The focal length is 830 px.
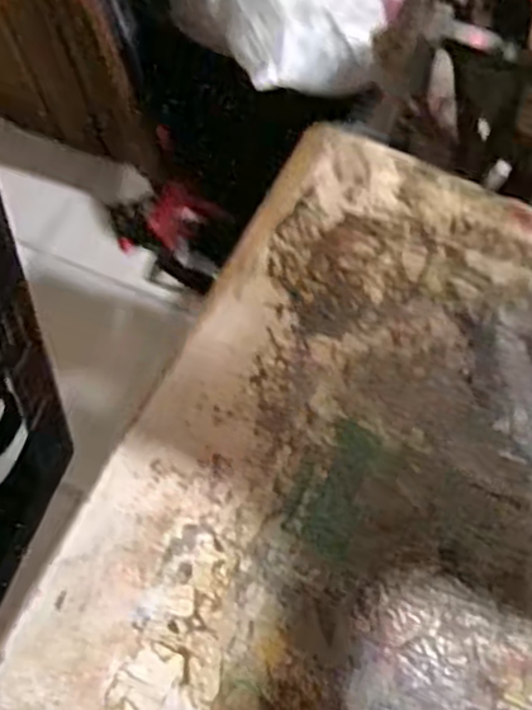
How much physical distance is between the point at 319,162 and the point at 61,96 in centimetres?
86.3

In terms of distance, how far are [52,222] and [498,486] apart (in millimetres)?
1123

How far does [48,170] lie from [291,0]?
2.203 feet

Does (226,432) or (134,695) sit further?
(226,432)

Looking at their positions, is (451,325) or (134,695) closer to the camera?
(134,695)

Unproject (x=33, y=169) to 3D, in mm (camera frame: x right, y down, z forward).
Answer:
(-439, -348, 1594)

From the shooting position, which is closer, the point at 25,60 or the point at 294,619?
the point at 294,619

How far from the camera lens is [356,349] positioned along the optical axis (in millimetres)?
761

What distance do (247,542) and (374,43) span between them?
75.2 cm

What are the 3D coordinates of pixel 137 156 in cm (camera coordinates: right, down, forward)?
(-23.3, -35.7, 153.4)

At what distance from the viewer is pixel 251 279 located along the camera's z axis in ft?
2.56

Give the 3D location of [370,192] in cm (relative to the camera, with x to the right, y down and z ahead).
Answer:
(10.3, -15.9, 82.9)

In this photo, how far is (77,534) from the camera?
2.224 feet

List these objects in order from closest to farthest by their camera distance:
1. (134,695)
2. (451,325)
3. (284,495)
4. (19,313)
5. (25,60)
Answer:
1. (134,695)
2. (284,495)
3. (451,325)
4. (19,313)
5. (25,60)

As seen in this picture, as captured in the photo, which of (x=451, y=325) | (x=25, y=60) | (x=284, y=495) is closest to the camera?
(x=284, y=495)

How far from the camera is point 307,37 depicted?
114.9 cm

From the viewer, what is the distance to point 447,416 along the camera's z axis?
733mm

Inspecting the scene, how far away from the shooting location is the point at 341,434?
72.4cm

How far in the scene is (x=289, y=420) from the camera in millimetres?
729

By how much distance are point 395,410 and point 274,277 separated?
6.63 inches

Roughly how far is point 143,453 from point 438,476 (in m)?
0.25

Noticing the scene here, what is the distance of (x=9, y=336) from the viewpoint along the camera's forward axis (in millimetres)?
959

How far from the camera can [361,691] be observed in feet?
2.10
